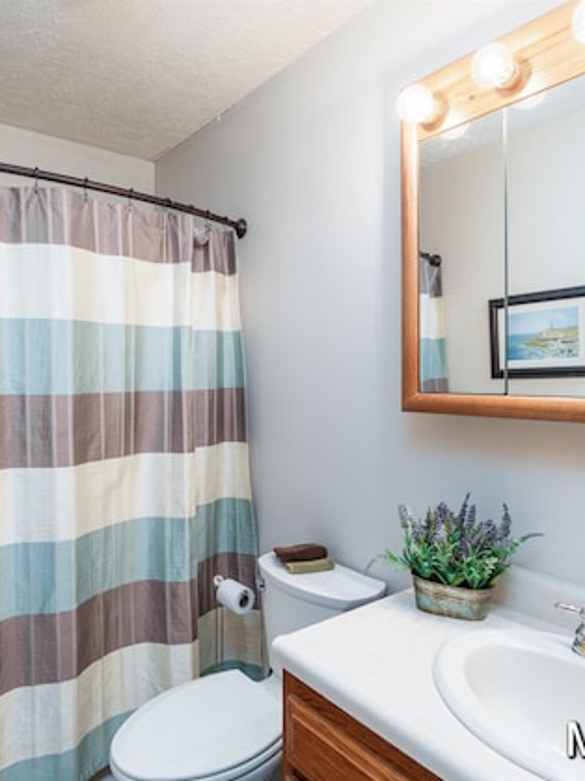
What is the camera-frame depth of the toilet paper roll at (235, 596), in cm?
167.6
